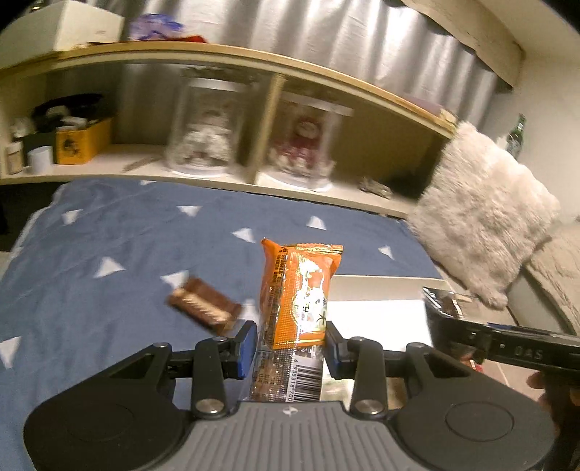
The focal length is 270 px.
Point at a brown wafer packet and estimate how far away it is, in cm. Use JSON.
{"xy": [196, 298], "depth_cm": 31.8}
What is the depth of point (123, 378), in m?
0.074
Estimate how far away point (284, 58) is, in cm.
39.8
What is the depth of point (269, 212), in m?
0.519
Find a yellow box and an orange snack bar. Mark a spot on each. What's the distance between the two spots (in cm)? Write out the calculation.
Yellow box: pixel (75, 146), depth ≈ 44.8 cm
Orange snack bar: pixel (299, 272), depth ≈ 15.0 cm
Offset across the image ≈ 59.1 cm
Depth offset = 44.8 - 15.0 = 29.8 cm
Total distance = √(offset across the image² + depth offset²) = √(59.1² + 29.8²) = 66.2 cm
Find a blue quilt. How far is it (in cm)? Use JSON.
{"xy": [89, 278], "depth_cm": 28.2}
